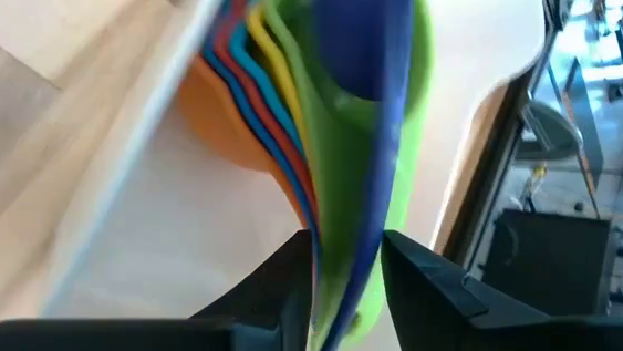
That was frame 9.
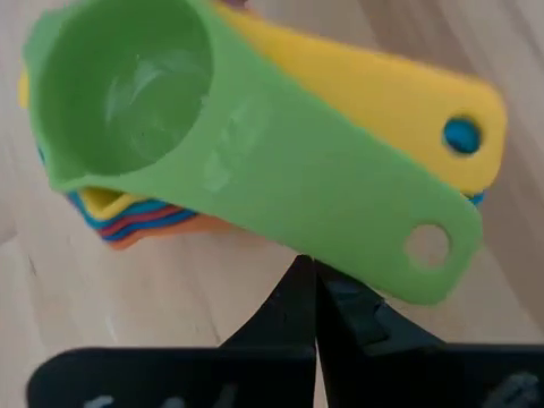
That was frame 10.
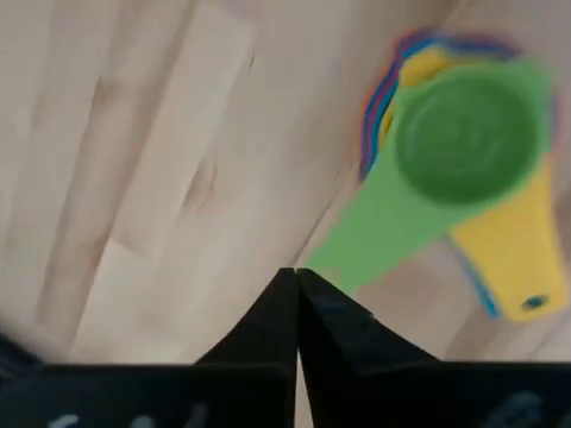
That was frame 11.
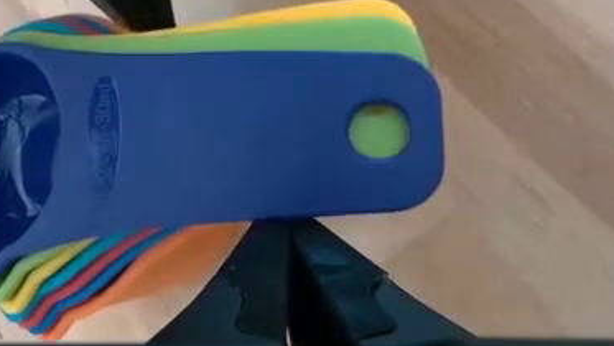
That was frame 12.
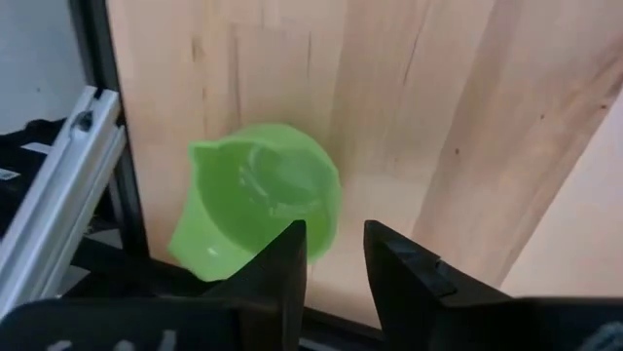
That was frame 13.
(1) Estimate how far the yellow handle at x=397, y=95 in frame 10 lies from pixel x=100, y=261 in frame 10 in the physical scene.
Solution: ~0.5 feet
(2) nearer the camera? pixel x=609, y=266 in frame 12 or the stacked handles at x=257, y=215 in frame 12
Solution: The stacked handles at x=257, y=215 in frame 12 is nearer.
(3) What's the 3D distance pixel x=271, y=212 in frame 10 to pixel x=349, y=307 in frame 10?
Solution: About 0.1 feet apart.
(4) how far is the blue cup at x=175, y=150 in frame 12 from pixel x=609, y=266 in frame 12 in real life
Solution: Straight line: 0.3 feet.
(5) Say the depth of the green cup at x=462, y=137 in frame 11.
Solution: It's about 0.6 feet away.
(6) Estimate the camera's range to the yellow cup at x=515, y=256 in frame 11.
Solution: Around 0.6 feet.
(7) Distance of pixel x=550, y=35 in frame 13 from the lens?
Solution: The camera is 0.3 feet from pixel x=550, y=35 in frame 13.
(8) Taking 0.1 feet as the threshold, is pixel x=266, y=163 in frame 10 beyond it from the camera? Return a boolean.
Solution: True
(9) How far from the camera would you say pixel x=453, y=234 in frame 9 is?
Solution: Its depth is about 0.9 feet.
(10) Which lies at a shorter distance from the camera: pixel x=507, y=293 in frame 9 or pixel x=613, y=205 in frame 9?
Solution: Pixel x=507, y=293 in frame 9 is nearer.
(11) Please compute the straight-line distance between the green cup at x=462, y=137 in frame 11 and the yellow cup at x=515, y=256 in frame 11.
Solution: Approximately 0.2 feet.
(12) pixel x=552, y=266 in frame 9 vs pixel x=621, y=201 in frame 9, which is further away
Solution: Pixel x=621, y=201 in frame 9 is the more distant one.
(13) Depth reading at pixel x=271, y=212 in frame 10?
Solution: It's 0.3 feet away.
